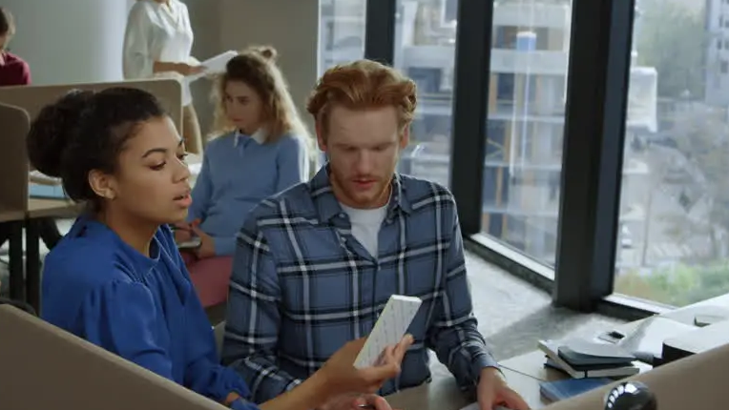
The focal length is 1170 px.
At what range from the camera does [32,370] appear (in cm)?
157

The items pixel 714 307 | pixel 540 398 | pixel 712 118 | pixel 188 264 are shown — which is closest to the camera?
pixel 540 398

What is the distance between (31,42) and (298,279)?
15.6 feet

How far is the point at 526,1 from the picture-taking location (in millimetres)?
5826

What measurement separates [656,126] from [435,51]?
1774mm

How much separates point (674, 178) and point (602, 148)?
317mm

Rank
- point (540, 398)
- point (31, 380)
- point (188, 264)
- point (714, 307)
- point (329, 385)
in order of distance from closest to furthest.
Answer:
point (31, 380), point (329, 385), point (540, 398), point (714, 307), point (188, 264)

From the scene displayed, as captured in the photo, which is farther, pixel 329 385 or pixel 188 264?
pixel 188 264

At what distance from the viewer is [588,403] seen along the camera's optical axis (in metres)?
1.45

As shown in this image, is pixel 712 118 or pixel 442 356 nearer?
pixel 442 356

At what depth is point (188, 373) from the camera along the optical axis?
2144mm

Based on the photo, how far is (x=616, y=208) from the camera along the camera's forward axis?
5.20 metres

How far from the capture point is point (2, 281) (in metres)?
5.40

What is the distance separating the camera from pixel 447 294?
2468 mm

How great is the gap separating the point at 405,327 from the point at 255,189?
2.20 m

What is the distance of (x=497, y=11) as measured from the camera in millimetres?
6036

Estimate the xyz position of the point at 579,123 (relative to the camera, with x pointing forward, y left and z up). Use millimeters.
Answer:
(5109, -920, 351)

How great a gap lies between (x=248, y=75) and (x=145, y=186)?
1.79 metres

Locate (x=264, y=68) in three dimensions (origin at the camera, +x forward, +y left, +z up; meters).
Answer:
(3.79, 0.32, 0.44)

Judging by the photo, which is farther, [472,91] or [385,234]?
[472,91]

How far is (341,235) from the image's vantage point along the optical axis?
2.32 meters

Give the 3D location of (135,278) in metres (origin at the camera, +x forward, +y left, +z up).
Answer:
(2.01, 0.40, -0.13)

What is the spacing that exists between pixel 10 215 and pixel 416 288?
221cm
